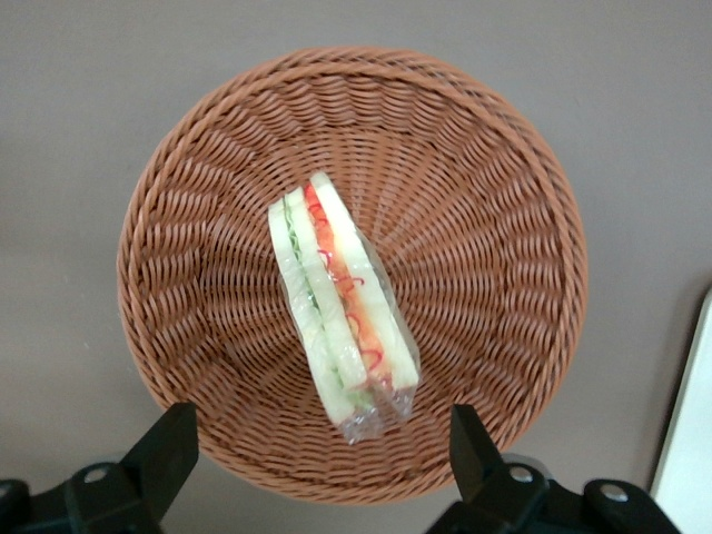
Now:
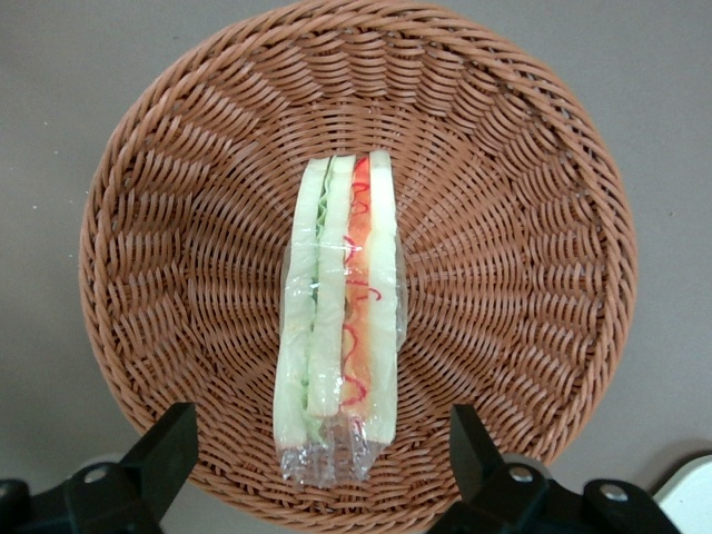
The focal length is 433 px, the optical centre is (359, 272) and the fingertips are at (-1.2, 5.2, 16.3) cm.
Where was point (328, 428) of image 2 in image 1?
[366, 393]
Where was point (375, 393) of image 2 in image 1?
[388, 351]
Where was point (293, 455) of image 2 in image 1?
[349, 424]
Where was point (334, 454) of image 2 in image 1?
[379, 412]
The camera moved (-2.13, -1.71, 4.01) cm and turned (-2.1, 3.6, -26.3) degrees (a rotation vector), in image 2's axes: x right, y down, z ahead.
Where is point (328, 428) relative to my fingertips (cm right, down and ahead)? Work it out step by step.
Match in image 1: (366, 393)
Lens distortion: small
Corrected for the turn = (366, 393) rotated by (2.1, -3.6, 26.3) degrees = (289, 362)
Parallax in y = 362 − 428 = -66 px
Pixels from centre = 362 − 272 = 90 px
Depth = (focal length × move down − pixels from centre × move ahead) ÷ parallax = (433 × (-1.71) − 90 × 4.01) ÷ (-66) = (-740.43 − 360.9) ÷ (-66) = -1101.33 ÷ (-66) = 16.7 cm
Right of the camera = (x − centre x) × depth ÷ focal length = (328 − 359) × 16.7 ÷ 433 = -1.2 cm
Down from the camera = (y − centre y) × depth ÷ focal length = (428 − 272) × 16.7 ÷ 433 = 6.0 cm
From the fingertips = (right, down, depth) − fingertips = (-1.2, 6.0, 16.7) − (-1.2, 5.2, 16.3) = (0.0, 0.8, 0.4) cm
Between the fingers? yes
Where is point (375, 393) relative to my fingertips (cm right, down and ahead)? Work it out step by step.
Match in image 1: (388, 351)
Lens distortion: small
Corrected for the turn = (388, 351) rotated by (2.1, -3.6, 26.3) degrees = (327, 334)
Parallax in y = 334 − 393 = -59 px
Pixels from centre = 334 − 272 = 62 px
Depth = (focal length × move down − pixels from centre × move ahead) ÷ parallax = (433 × (-1.71) − 62 × 4.01) ÷ (-59) = (-740.43 − 248.62) ÷ (-59) = -989.05 ÷ (-59) = 16.8 cm
Right of the camera = (x − centre x) × depth ÷ focal length = (375 − 359) × 16.8 ÷ 433 = 0.6 cm
Down from the camera = (y − centre y) × depth ÷ focal length = (393 − 272) × 16.8 ÷ 433 = 4.7 cm
From the fingertips = (right, down, depth) − fingertips = (0.6, 4.7, 16.8) − (-1.2, 5.2, 16.3) = (1.8, -0.5, 0.5) cm
Between the fingers? maybe
